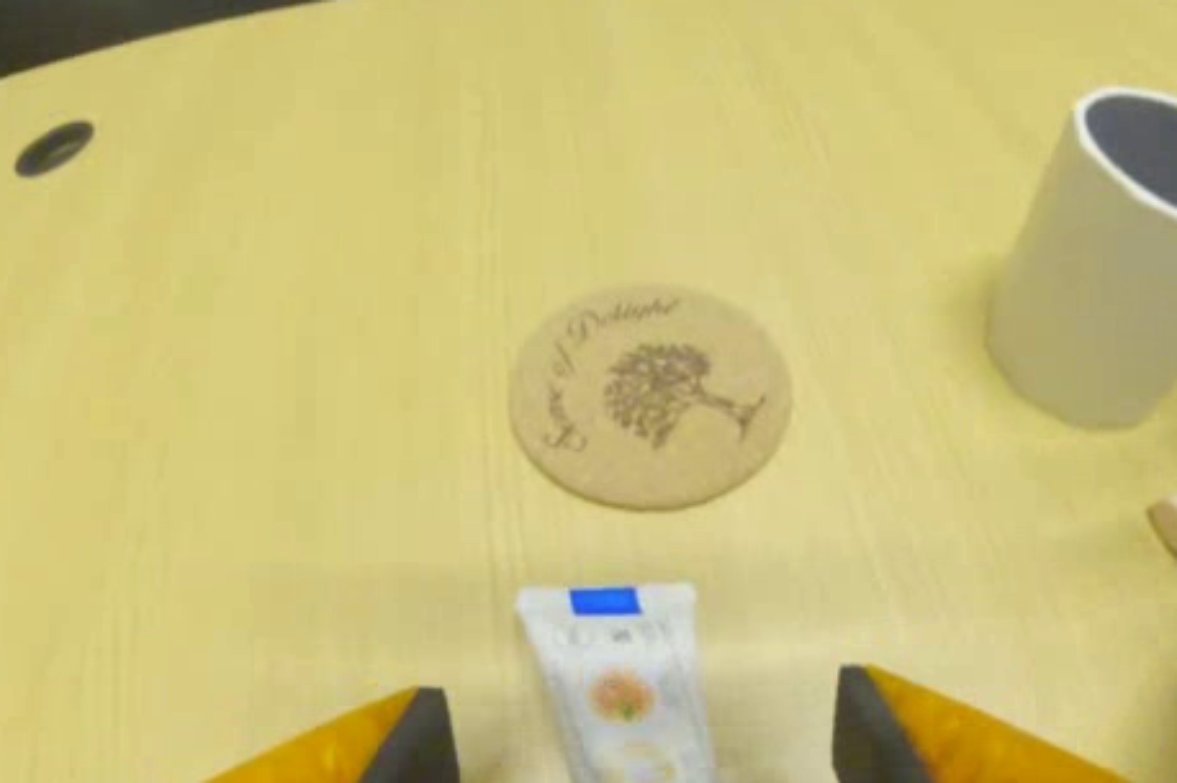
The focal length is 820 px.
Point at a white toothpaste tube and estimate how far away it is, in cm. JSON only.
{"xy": [607, 635], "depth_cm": 20.7}
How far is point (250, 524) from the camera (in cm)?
25.3
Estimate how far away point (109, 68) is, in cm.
50.7
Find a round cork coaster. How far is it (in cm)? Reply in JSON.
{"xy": [654, 396], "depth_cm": 28.7}
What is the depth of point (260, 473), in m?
0.267
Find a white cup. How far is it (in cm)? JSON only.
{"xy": [1121, 237], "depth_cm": 21.3}
